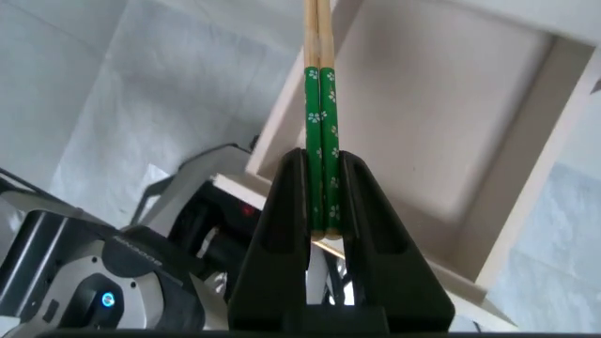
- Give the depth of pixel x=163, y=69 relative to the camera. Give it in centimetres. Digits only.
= 104.4
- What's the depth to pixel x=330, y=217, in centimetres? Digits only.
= 11.0
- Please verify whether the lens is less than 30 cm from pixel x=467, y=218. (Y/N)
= N
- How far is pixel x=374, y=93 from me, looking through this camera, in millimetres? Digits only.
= 546
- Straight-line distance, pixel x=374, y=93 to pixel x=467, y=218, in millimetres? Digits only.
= 262
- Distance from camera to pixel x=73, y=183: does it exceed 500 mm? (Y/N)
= Y
